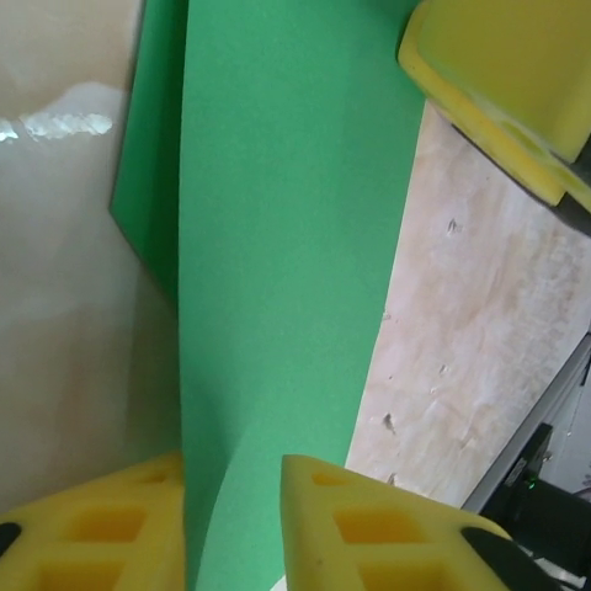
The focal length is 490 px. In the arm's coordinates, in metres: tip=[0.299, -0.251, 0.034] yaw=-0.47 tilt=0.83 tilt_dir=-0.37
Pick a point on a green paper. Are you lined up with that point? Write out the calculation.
Green paper: pixel (144, 203)
Spot straight below the gripper: (198, 448)
Gap right in the picture ~ -0.006 m
Gap up in the picture ~ 0.051 m
Picture right, in the arm's axes = (cos(yaw), sin(yaw)) = (cos(-0.47), sin(-0.47)) = (0.892, -0.453)
Picture up, in the arm's axes = (-sin(yaw), cos(yaw)) = (0.453, 0.892)
Move = gap right * picture right + gap up * picture up = -0.006 * (0.892, -0.453) + 0.051 * (0.453, 0.892) = (0.018, 0.048) m
Goal = tip + move = (0.299, -0.251) + (0.018, 0.048) = (0.317, -0.203) m
Length of the move = sqrt(0.018**2 + 0.048**2) = 0.051 m
Lined up (within 0.02 m)? 0.051 >= 0.02, so no
